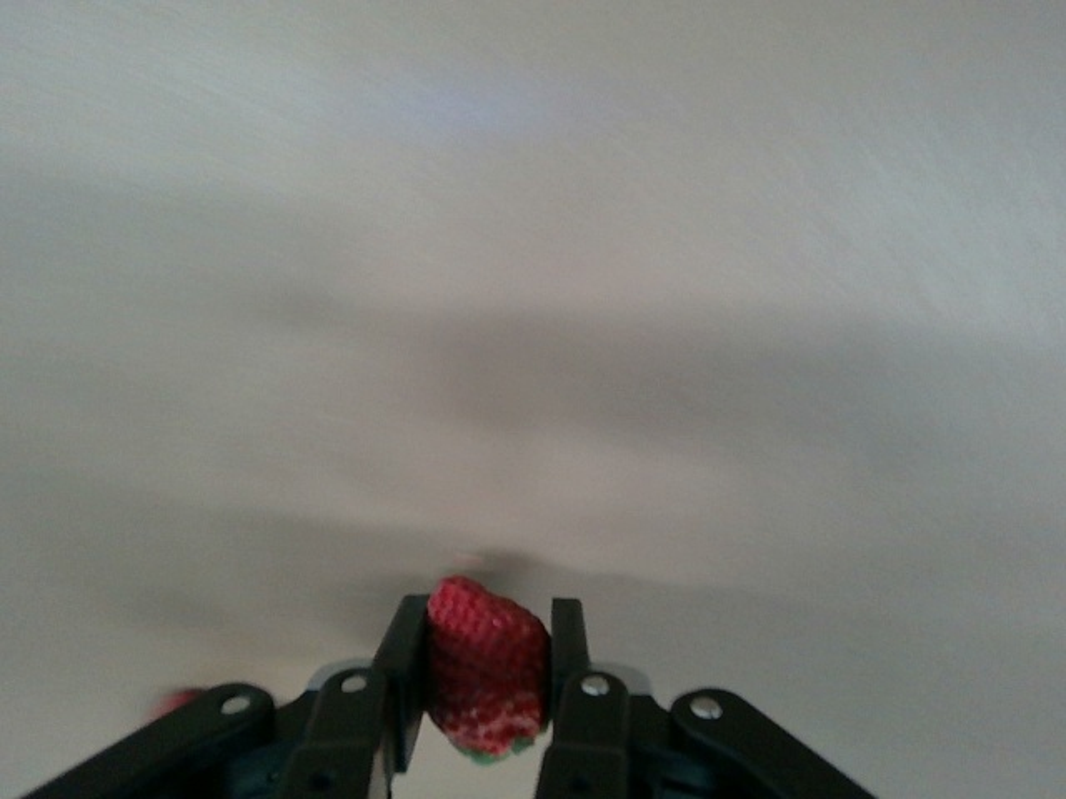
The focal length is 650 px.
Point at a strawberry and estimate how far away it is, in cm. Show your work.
Position in the image: (483, 665)
Edges: (488, 590), (488, 758)
Size in pixels = 758 − 590 = 168 px
Physical size ≈ 3.6 cm
Distance = focal length × physical size ÷ size in pixels = 650 × 3.6 ÷ 168 = 13.9 cm
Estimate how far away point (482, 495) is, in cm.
17.7
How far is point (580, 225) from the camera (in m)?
0.160
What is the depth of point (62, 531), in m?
0.178
